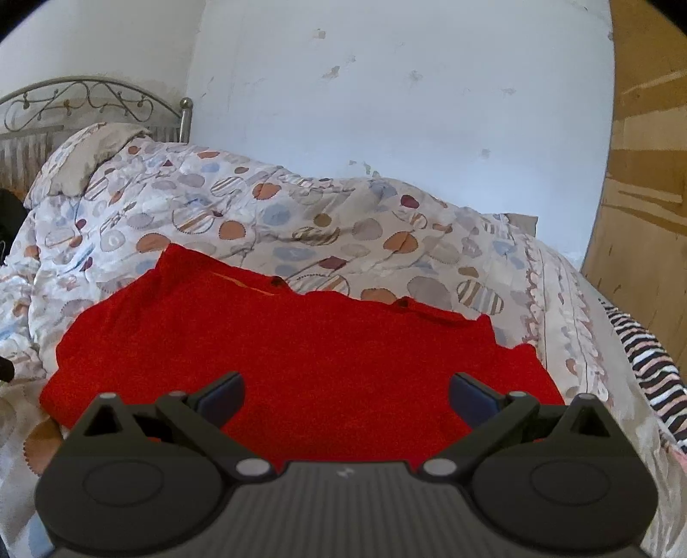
the red garment located at (296,352) camera depth: 262mm
camera range to the patterned quilt located at (301,223): 597mm
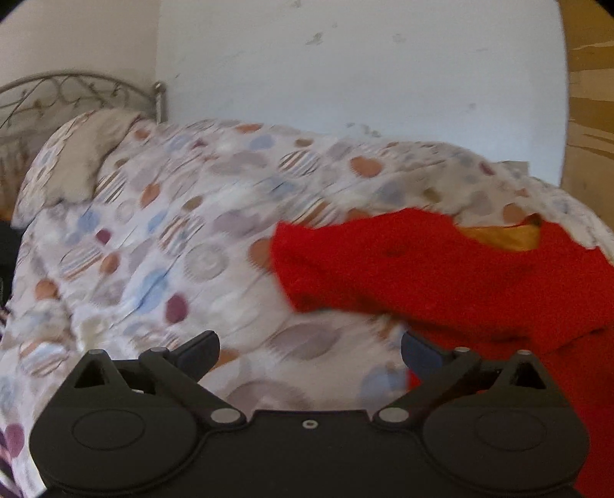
the pillow located at (77,161) camera depth: 449mm
camera range to the patterned bedspread located at (173,238): 351mm
